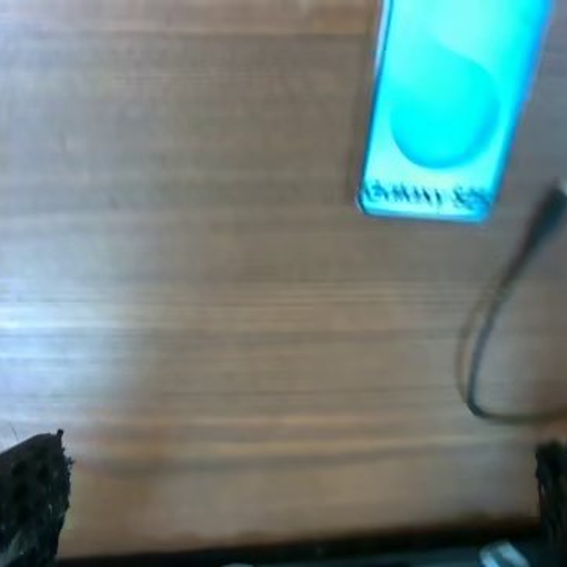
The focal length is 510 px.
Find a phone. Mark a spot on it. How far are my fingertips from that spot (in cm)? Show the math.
Where the fingertips would meet: pixel (309, 466), depth ≈ 9.5 cm
Phone: pixel (459, 46), depth ≈ 20.8 cm
Ahead = object depth − fingertip depth = 20.8 − 9.5 = 11.3 cm
Right of the fingertips ≈ 6.0 cm
Down from the fingertips ≈ -13.2 cm
Straight-line distance = √(ahead² + right² + down²) = √(11.3² + 6.0² + (-13.2)²) = 18.4 cm
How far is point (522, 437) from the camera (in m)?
0.355
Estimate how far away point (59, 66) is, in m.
0.213
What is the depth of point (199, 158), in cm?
23.8
